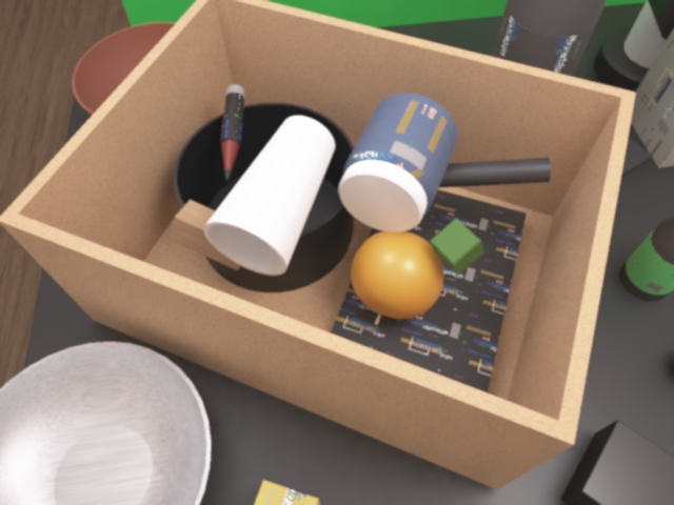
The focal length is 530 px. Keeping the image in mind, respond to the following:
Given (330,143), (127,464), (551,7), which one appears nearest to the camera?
(330,143)

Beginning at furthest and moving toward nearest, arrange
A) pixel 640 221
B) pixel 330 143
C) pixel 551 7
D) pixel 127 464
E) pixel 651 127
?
pixel 651 127
pixel 640 221
pixel 551 7
pixel 127 464
pixel 330 143

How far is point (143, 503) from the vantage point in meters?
0.430

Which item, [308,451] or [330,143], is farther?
[308,451]

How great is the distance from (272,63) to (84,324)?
32.3cm

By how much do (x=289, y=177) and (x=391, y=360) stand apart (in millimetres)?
150

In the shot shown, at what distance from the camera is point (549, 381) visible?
35.0 cm

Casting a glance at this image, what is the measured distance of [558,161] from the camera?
1.680ft

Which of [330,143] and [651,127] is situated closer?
[330,143]

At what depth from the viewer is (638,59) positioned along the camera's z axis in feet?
2.138

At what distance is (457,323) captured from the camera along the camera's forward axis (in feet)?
1.609

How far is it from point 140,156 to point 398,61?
0.830ft

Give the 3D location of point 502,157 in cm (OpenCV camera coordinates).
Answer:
(16.7, -9.6, 53.5)

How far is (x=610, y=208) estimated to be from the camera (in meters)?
0.375

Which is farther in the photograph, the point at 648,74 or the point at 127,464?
the point at 648,74

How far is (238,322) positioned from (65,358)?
0.200m

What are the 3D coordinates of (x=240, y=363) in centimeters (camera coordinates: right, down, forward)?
(-7.8, 9.0, 43.2)

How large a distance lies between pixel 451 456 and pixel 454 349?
0.324 ft

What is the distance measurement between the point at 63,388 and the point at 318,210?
0.969 ft

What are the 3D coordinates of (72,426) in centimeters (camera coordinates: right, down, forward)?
(-23.0, 15.1, 46.1)

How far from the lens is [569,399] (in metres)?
0.305

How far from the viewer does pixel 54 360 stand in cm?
44.8

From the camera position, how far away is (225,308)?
0.337 metres
